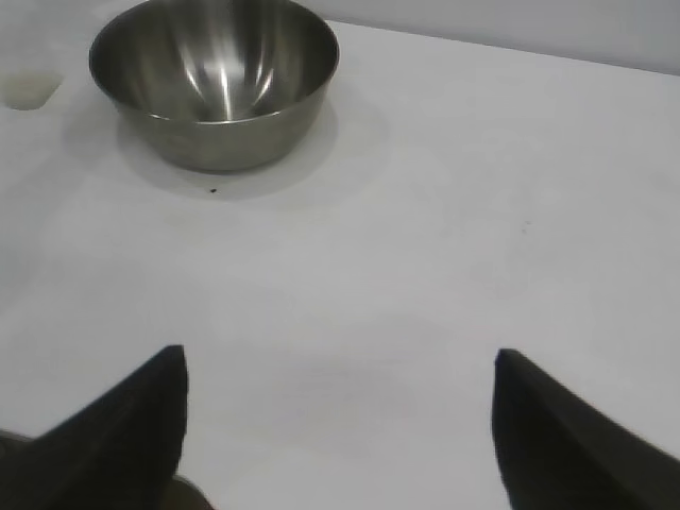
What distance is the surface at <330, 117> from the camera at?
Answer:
The camera is 55.6 centimeters from the surface at <330, 117>.
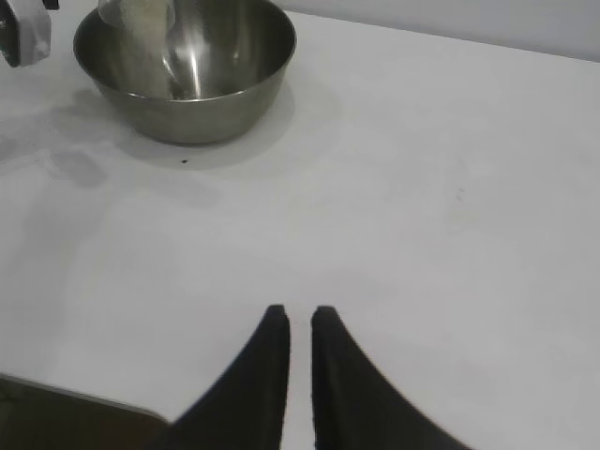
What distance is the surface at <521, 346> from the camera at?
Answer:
The camera is 36.5 centimeters from the surface at <521, 346>.
